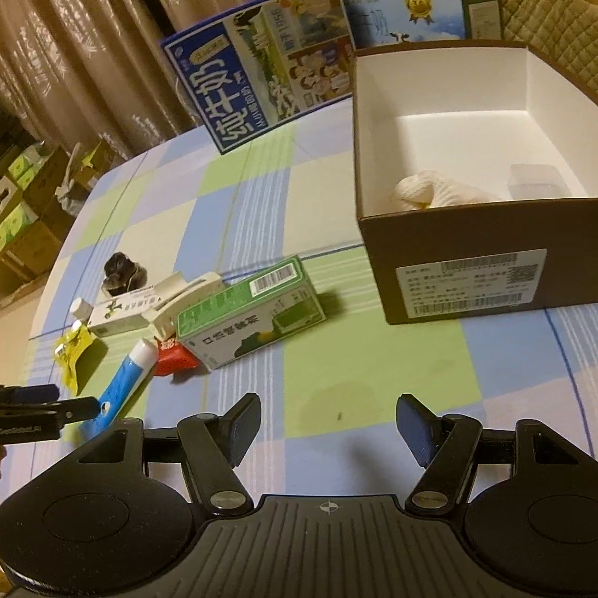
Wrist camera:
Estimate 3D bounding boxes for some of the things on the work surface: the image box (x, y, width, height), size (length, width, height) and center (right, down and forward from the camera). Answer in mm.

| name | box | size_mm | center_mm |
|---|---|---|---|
| green medicine box | [177, 256, 149, 113] | [112, 32, 53] | [-38, 17, 284] |

